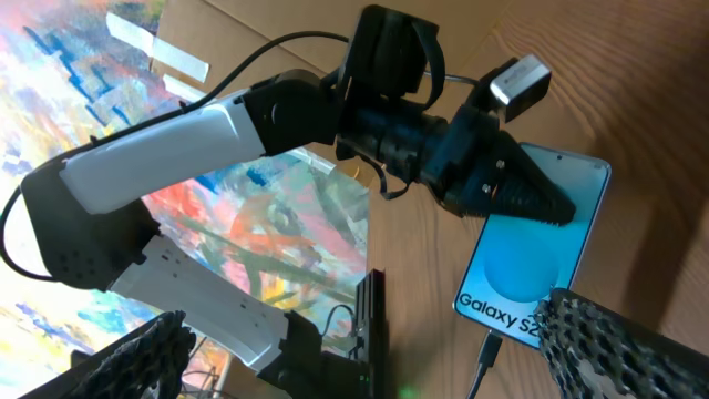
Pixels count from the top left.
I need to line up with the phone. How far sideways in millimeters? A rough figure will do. Right 129 mm
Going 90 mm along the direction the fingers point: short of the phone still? Yes
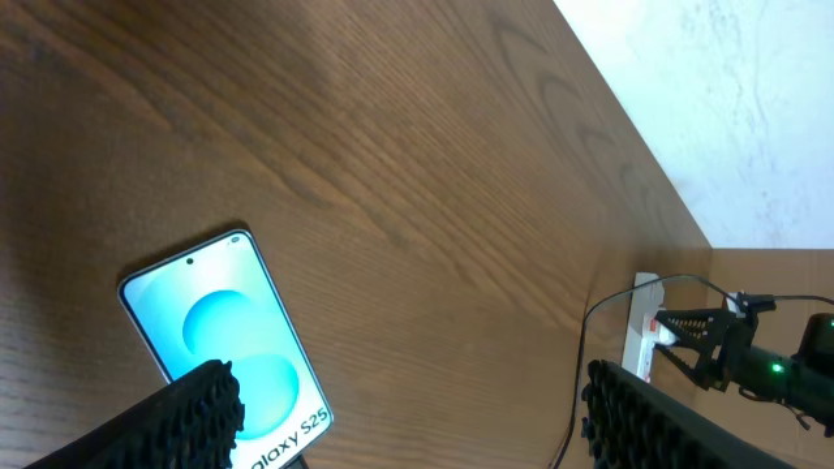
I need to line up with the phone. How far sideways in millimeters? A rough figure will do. Left 117 mm
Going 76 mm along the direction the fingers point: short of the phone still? Yes
